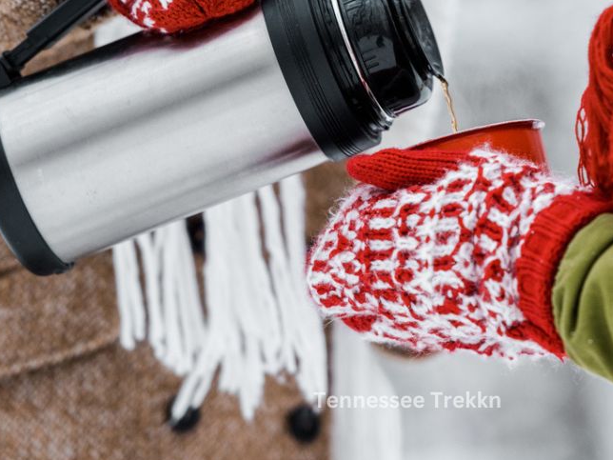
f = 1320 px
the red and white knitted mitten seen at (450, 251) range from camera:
77.8 cm
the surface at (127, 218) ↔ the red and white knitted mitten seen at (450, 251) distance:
26.1 cm
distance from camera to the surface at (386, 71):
86.2 cm
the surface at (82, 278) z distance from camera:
115.0 cm
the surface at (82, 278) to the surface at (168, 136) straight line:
30.9 cm
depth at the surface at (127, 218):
91.7 cm
